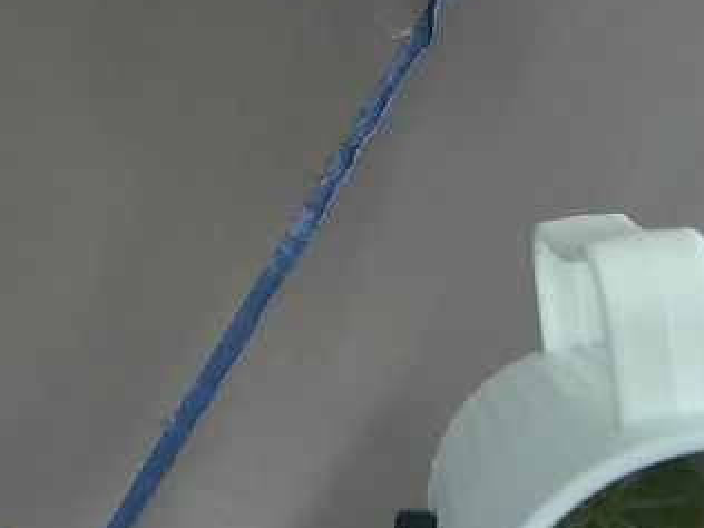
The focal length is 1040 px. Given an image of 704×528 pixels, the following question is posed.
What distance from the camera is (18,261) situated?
0.405m

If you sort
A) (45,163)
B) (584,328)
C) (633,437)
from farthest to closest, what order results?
1. (45,163)
2. (584,328)
3. (633,437)

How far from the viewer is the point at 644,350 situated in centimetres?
19.0

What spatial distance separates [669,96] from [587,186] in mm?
48

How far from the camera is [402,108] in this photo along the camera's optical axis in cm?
40.0

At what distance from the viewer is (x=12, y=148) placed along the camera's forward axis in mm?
391

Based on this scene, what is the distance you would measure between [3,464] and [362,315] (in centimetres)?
15.9

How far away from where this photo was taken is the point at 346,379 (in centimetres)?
43.5

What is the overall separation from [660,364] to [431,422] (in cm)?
26.1

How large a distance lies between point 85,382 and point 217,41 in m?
0.148

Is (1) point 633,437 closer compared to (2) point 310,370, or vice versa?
(1) point 633,437

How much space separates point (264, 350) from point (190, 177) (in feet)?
0.257

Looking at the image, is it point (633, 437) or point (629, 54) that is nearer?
point (633, 437)

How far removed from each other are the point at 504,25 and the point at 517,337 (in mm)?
130

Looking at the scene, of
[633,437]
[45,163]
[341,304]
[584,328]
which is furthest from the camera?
[341,304]

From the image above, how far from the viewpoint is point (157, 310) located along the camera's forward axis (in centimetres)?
41.7

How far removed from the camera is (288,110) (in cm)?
39.6

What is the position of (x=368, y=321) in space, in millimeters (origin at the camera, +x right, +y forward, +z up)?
(7, 427, -24)

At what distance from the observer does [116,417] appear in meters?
0.430

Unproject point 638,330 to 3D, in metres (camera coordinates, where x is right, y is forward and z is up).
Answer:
(0.053, 0.190, -0.012)

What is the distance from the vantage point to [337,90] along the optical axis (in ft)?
1.297

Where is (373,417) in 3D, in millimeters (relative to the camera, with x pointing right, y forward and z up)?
(9, 441, -65)

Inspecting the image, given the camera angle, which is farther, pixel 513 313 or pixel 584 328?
pixel 513 313
